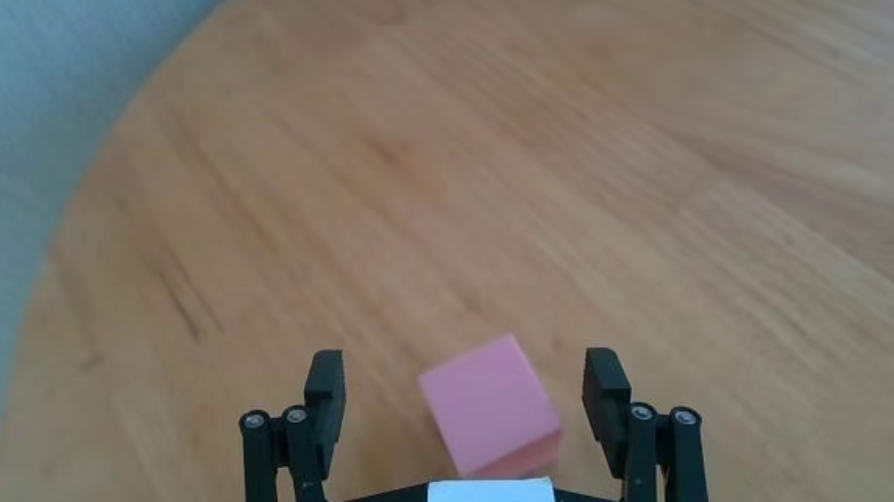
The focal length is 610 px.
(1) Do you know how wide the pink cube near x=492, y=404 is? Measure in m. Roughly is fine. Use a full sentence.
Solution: Side to side, the width of the pink cube near x=492, y=404 is about 0.03 m.
